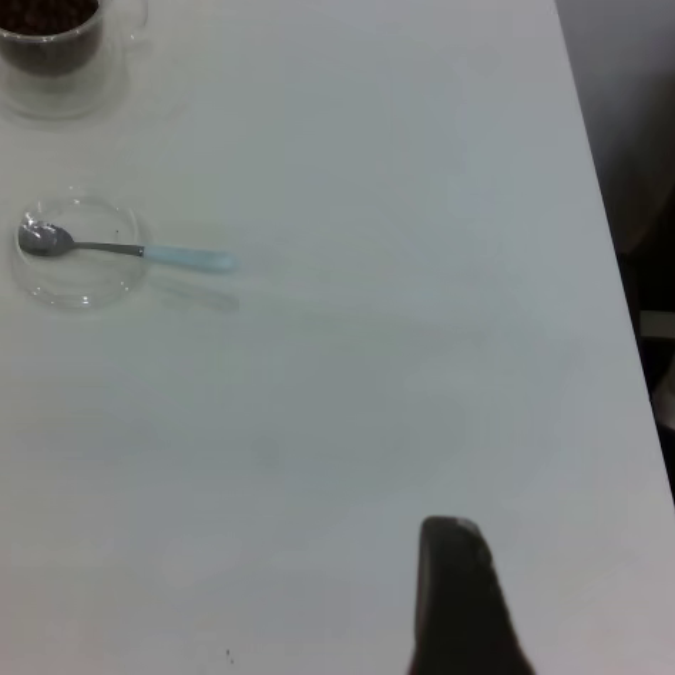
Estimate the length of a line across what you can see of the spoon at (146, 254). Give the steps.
Real size ≈ 13.8 cm
Endpoints: (19, 236), (235, 267)
Apparent size = √((235 - 19)² + (267 - 236)²) = 218 px
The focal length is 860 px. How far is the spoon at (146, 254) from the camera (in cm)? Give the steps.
Depth = focal length × real size / apparent size = 860 × 13.8 / 218 = 54.4 cm
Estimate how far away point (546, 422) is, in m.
0.521
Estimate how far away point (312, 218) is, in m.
0.585
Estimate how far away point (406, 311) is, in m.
0.554
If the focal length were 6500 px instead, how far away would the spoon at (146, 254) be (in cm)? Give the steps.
Depth = focal length × real size / apparent size = 6500 × 13.8 / 218 = 411.5 cm
